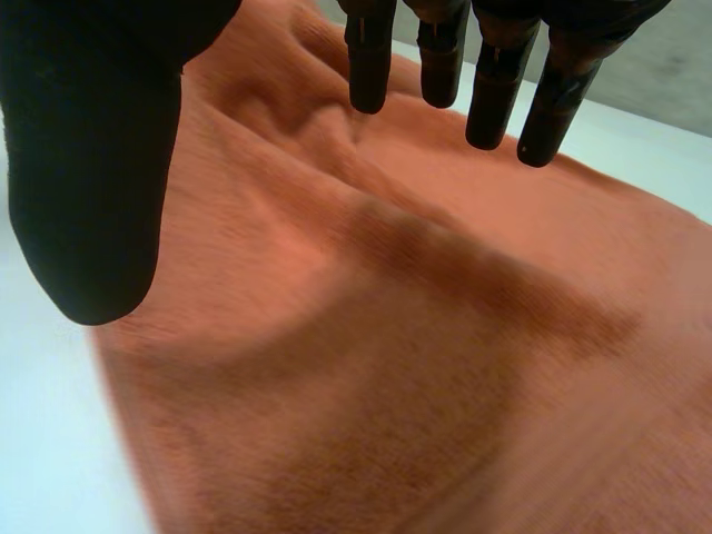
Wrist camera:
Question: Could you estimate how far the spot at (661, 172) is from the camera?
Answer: approx. 20 inches

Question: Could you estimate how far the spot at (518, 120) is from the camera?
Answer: approx. 22 inches

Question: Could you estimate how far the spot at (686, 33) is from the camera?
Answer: approx. 23 inches

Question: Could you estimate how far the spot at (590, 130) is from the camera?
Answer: approx. 22 inches

